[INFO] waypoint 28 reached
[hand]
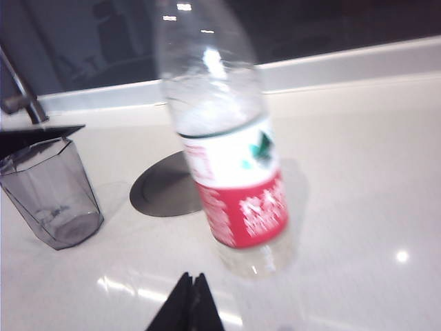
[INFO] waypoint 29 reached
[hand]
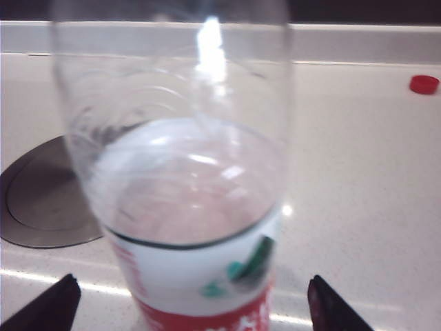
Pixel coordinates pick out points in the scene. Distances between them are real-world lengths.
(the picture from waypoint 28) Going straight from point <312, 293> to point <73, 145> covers 27.7 cm.
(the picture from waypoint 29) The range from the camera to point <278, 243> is 23.9 cm.
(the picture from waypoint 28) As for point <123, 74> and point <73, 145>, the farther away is point <123, 74>.
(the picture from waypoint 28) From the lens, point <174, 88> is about 18.4 cm away.
